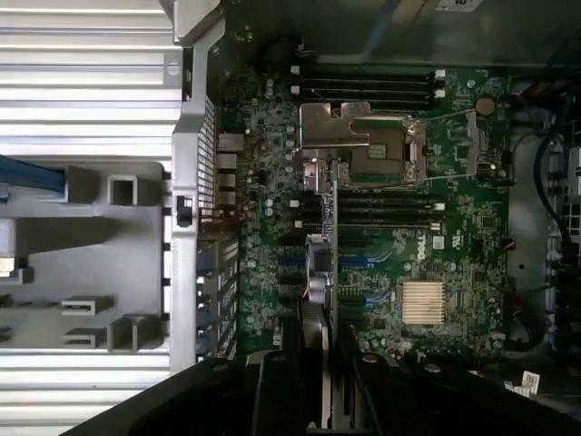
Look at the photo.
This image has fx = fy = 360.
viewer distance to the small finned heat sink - 0.371 meters
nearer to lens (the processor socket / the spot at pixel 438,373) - The spot at pixel 438,373
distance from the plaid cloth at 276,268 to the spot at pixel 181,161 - Not visible
